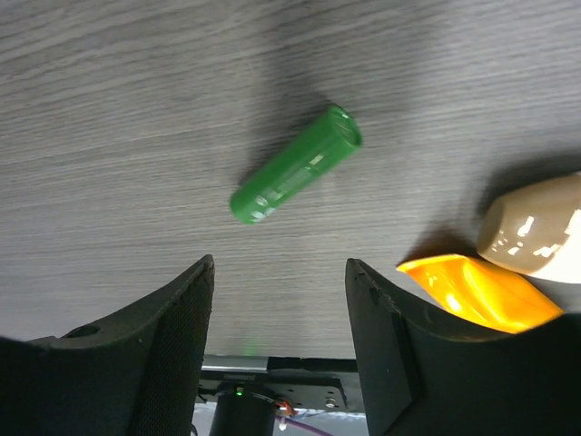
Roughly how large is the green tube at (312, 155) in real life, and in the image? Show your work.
True size ~ 6.8 cm
Opposite edges: (238, 219), (353, 120)
Apparent size = sqrt((353 - 238)**2 + (219 - 120)**2) = 152 px
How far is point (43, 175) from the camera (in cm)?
19.0
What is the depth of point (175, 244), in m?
0.218
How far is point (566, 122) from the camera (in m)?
0.130
